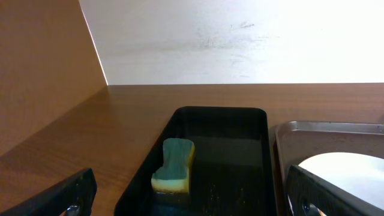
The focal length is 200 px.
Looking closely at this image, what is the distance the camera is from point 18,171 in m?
0.373

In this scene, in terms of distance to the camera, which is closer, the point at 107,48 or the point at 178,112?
the point at 178,112

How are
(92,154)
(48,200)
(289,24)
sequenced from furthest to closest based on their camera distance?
(289,24)
(92,154)
(48,200)

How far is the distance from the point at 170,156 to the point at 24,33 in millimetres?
471

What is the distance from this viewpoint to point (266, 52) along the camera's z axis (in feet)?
1.776

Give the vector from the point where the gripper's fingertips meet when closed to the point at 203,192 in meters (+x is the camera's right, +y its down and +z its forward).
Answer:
(0.017, 0.090, 0.190)

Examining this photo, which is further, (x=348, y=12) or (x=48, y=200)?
(x=348, y=12)

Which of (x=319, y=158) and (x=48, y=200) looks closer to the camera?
(x=48, y=200)

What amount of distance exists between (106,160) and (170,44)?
382 millimetres

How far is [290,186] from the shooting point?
0.091 meters

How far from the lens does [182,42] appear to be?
0.582 m

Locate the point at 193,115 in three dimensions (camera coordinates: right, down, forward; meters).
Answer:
(0.002, 0.014, 0.429)

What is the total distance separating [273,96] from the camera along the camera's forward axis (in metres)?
0.509

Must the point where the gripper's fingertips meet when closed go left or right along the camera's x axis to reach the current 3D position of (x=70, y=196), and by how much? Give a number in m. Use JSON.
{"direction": "left", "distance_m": 0.047}

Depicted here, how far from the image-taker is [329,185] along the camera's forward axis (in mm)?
74

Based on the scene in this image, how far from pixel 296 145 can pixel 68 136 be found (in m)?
0.497

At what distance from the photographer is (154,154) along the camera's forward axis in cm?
31.5

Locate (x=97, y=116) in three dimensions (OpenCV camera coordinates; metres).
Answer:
(-0.258, 0.022, 0.532)

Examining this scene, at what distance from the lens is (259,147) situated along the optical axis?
352 mm

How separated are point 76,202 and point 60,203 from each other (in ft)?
0.033

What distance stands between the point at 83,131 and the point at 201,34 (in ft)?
1.332

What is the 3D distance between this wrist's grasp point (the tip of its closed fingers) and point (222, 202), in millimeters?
202

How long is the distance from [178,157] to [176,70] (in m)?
0.382

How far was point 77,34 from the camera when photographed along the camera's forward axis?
596mm

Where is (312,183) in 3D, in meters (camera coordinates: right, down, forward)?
(0.048, 0.029, 0.076)

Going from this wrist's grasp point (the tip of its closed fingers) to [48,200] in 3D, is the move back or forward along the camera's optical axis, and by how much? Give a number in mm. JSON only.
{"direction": "back", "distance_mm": 31}

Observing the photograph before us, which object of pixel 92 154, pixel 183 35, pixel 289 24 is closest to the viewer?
pixel 92 154
